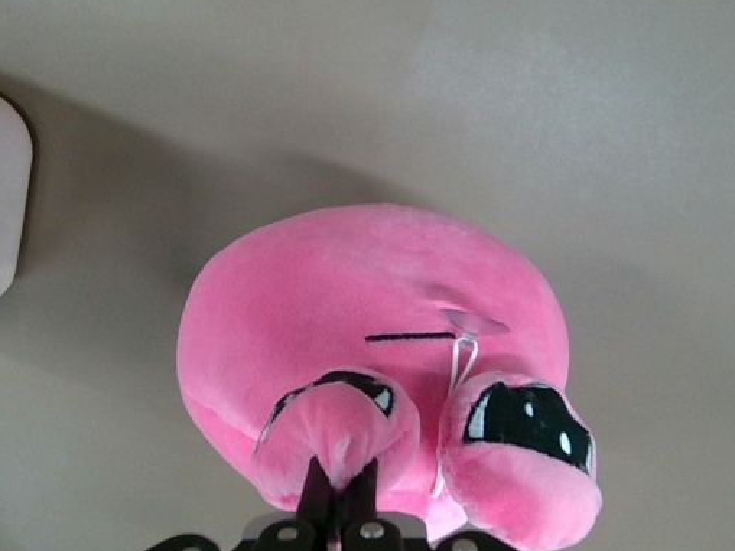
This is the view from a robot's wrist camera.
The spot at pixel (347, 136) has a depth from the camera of 45.8 centimetres.
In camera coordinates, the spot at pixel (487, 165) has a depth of 45.3 centimetres.
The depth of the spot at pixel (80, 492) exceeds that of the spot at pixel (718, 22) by 19.4 centimetres.
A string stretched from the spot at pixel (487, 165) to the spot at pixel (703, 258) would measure 19.8 centimetres.
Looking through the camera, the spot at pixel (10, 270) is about 50.0 centimetres away.
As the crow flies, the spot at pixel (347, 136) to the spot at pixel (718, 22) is 28.9 centimetres.
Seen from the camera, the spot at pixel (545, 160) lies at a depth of 44.7 centimetres.
